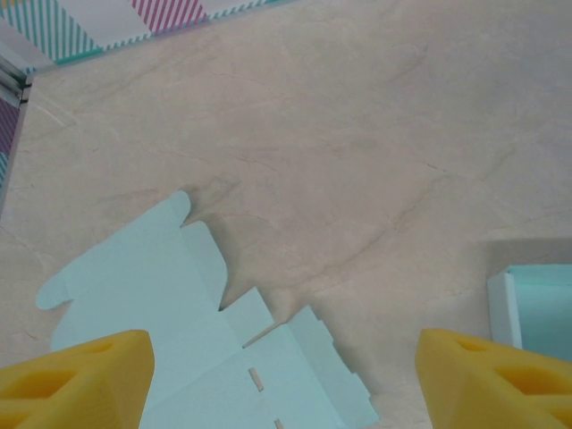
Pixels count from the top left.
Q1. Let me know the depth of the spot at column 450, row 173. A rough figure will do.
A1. approximately 32 centimeters

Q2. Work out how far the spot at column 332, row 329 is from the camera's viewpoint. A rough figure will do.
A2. approximately 30 centimeters

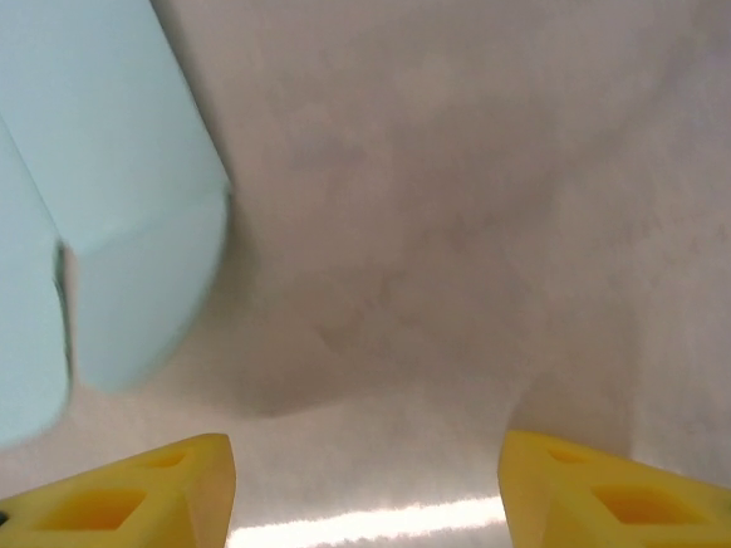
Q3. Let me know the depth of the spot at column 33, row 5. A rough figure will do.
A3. approximately 9 centimeters

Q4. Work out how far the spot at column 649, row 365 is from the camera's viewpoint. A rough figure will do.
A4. approximately 9 centimeters

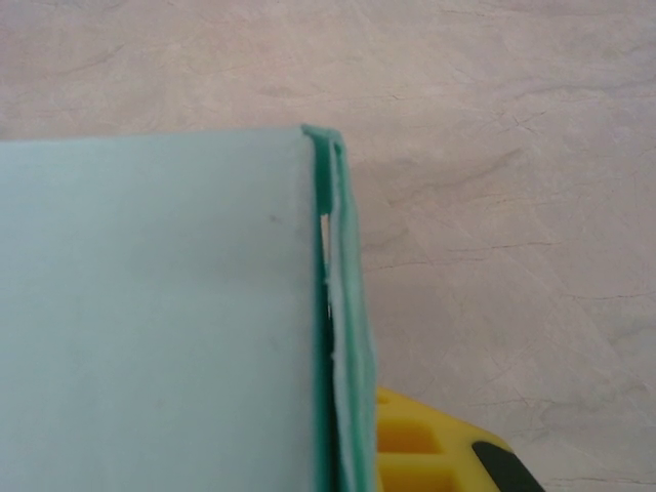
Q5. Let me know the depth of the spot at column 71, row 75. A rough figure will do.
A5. approximately 36 centimeters

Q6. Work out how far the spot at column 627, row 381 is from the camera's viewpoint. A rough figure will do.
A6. approximately 19 centimeters

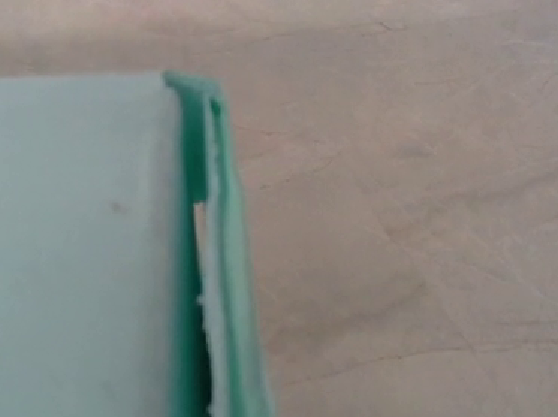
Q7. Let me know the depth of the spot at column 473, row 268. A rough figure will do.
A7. approximately 21 centimeters

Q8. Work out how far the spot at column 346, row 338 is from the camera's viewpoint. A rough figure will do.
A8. approximately 20 centimeters

